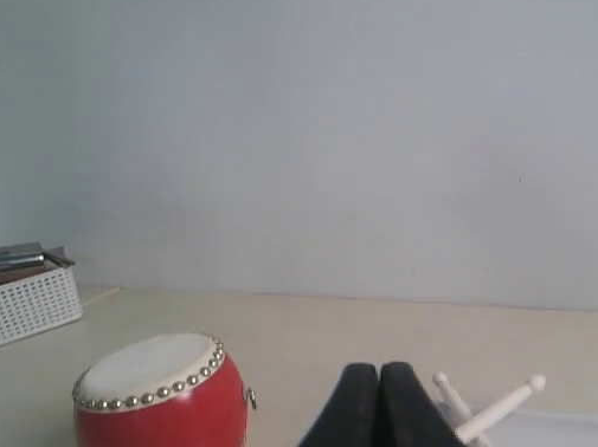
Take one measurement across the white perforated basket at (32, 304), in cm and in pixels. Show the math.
Actual size ≈ 8.8 cm
Edge pixels: (25, 278), (41, 331)
Apparent size = √((41 − 25)² + (331 − 278)²) = 55 px
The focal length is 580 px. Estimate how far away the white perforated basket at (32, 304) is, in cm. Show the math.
Distance from the camera = focal length × actual size / apparent size = 580 × 8.8 / 55 = 92.8 cm
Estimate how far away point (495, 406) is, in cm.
48.2
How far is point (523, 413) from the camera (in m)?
0.51
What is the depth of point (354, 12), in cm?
66.4
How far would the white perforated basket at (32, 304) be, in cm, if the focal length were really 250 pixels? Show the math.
Distance from the camera = focal length × actual size / apparent size = 250 × 8.8 / 55 = 40.0 cm
